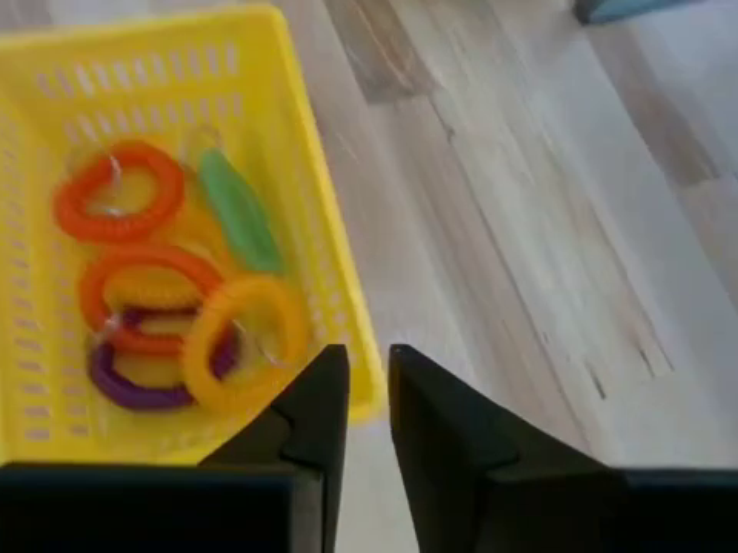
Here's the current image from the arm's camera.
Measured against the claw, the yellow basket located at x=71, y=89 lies left.
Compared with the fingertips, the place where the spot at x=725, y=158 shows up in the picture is higher.
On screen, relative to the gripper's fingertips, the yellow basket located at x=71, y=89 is higher.
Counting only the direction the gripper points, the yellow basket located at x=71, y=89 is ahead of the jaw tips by 0.11 m.
